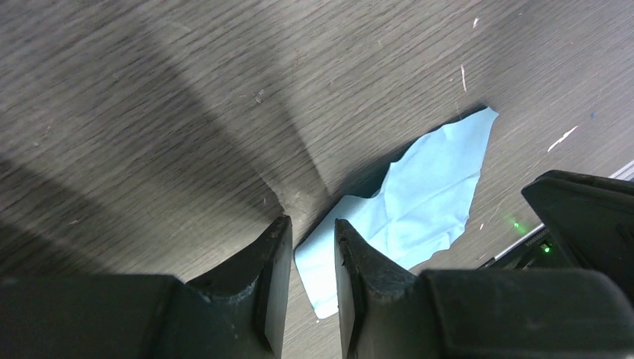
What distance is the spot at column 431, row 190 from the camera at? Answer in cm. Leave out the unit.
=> 19.3
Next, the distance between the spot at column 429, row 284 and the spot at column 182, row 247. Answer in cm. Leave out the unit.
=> 12.1
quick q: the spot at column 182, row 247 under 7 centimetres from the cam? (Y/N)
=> N
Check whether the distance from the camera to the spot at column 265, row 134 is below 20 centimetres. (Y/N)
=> Y
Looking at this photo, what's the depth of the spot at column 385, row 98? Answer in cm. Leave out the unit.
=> 13.3
